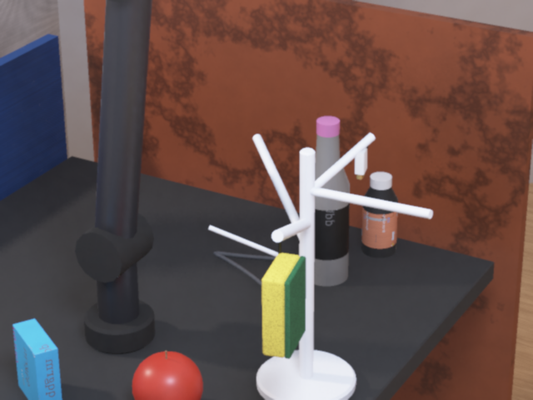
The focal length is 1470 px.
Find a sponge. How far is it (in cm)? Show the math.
Position in the image: (283, 305)
Endpoints: (283, 253), (283, 357)
Apparent size = 357 − 253 = 104 px
Real size ≈ 11.0 cm
Depth = focal length × real size ÷ apparent size = 1470 × 11.0 ÷ 104 = 155.5 cm
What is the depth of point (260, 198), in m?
2.311
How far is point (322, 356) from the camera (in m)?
1.816
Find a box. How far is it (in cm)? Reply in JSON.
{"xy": [37, 362], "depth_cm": 169.5}
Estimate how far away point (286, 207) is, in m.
1.736
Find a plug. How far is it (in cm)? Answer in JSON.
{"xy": [361, 163], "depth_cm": 169.0}
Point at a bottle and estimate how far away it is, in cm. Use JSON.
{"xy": [380, 220], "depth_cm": 203.8}
